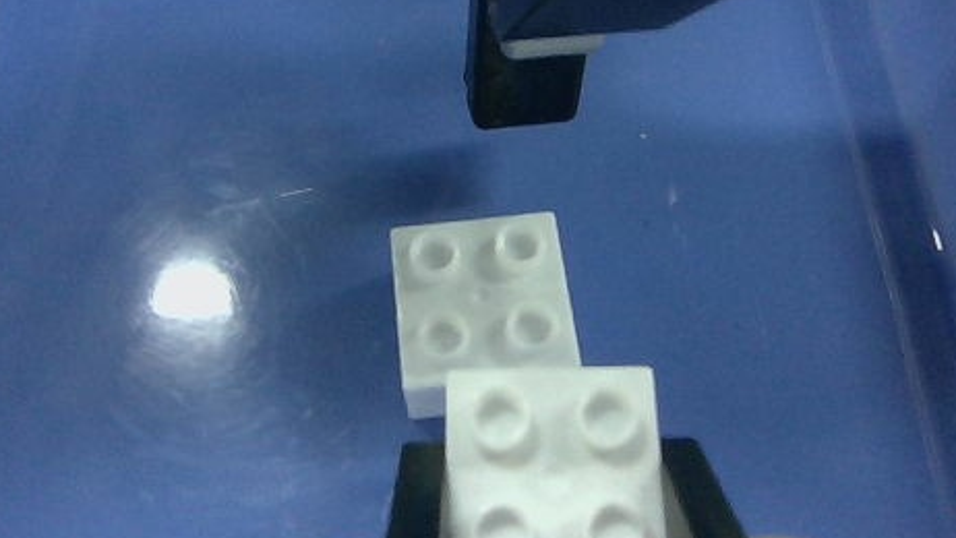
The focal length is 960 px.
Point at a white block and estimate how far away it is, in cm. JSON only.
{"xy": [481, 284], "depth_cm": 17.4}
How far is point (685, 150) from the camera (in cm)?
21.3
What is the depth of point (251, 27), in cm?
23.1
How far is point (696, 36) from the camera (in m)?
0.23
